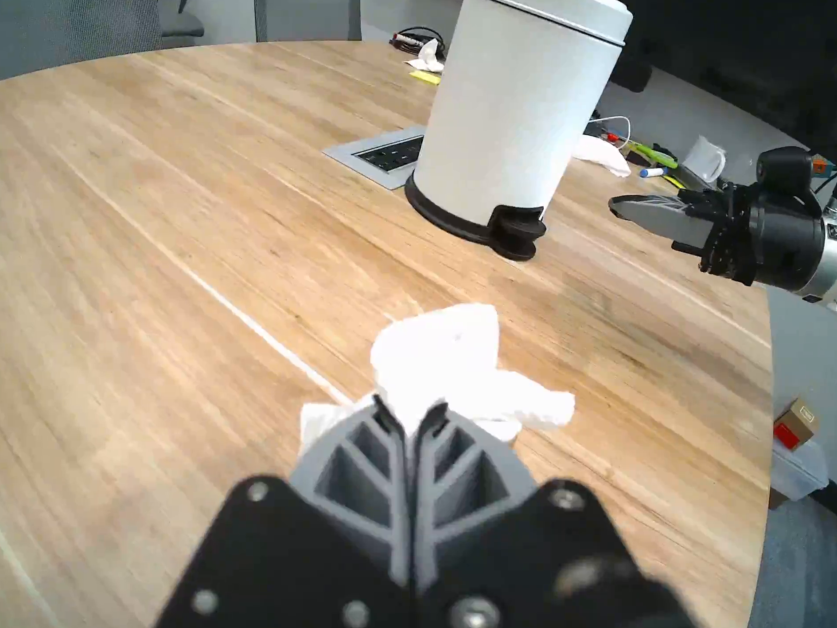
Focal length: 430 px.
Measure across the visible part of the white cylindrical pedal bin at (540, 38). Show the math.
Physical size ≈ 15.3 cm
Opposite edges: (442, 80), (579, 134)
Size in the image = √((579 - 442)² + (134 - 80)²) = 147 px
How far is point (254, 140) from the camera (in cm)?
54.1
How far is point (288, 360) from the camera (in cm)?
29.7
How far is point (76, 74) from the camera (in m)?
0.585
